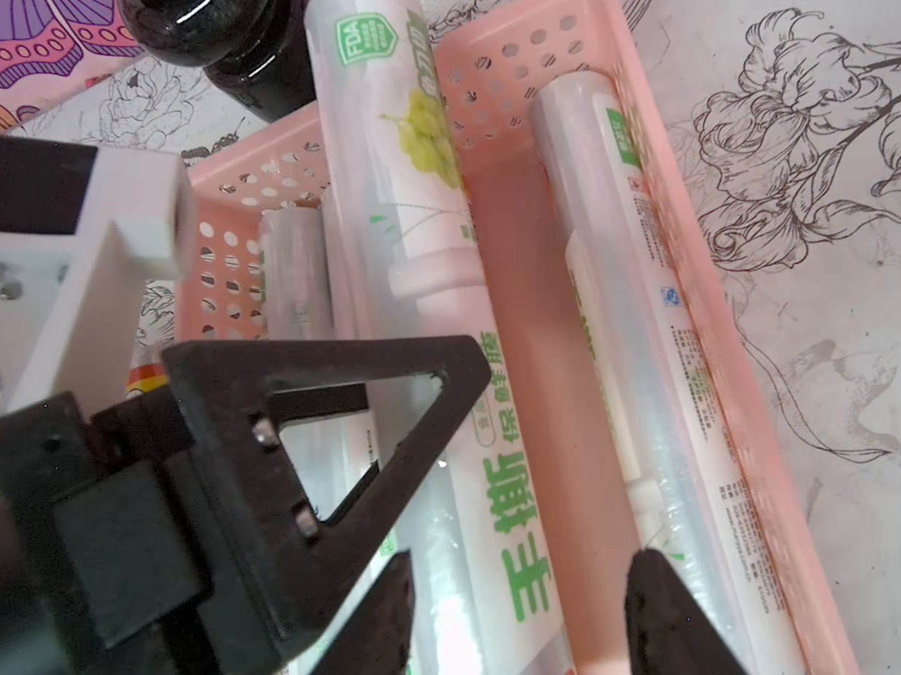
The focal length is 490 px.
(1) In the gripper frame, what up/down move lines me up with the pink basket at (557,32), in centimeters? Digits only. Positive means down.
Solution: -9.2
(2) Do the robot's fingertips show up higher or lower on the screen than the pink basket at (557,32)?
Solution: lower
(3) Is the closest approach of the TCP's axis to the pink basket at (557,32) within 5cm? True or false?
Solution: false
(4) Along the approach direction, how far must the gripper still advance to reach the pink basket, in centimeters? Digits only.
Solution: 20.4
